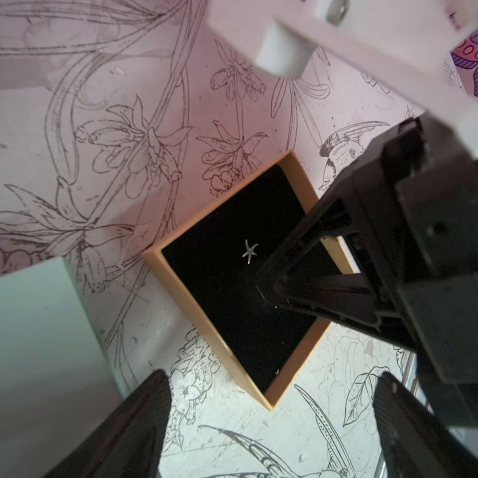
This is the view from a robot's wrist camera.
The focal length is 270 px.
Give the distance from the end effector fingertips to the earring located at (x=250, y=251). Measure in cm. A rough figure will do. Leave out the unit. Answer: 7
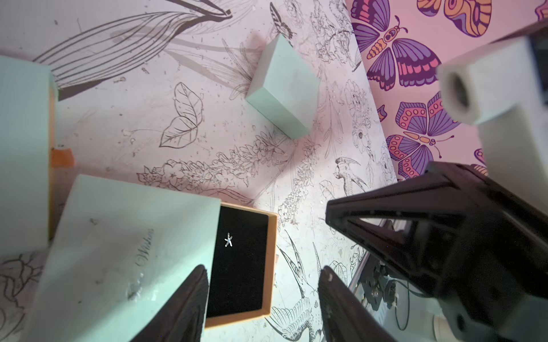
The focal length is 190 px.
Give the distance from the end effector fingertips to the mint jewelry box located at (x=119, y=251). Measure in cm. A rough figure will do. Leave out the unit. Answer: 9
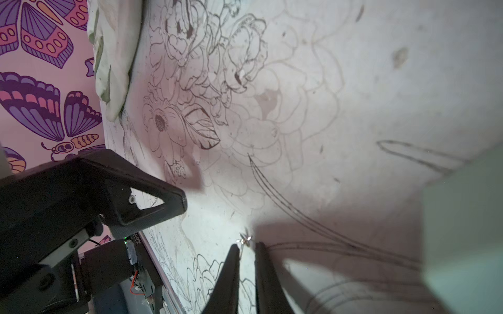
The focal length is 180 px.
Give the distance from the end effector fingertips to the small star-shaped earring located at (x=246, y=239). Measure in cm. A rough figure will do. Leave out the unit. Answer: 1
